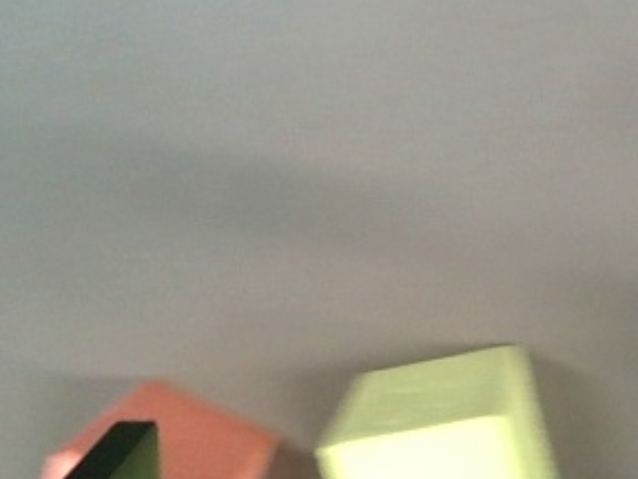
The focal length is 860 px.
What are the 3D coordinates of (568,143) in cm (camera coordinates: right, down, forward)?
(9.2, -3.5, 30.7)

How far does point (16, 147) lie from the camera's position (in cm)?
37.2

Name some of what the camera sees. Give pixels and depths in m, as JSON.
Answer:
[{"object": "yellow block", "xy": [441, 473], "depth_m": 0.293}]

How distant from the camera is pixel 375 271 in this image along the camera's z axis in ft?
1.126

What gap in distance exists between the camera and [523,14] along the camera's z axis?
29.9 cm

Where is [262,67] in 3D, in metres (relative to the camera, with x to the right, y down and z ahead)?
(-0.021, -0.066, 0.333)

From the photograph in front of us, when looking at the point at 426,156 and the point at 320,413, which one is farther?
the point at 320,413

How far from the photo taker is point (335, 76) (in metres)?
0.326

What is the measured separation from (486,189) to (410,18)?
7.0 centimetres

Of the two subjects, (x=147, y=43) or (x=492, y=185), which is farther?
(x=147, y=43)

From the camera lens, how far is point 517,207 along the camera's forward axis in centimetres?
32.0

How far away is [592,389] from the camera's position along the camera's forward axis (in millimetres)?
331

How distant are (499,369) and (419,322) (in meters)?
0.042

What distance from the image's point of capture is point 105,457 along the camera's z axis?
0.146m

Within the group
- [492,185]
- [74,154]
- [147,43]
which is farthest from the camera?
[74,154]

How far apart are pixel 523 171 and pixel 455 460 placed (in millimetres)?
106

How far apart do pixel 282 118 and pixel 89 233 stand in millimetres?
97

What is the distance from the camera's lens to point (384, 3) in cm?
31.3
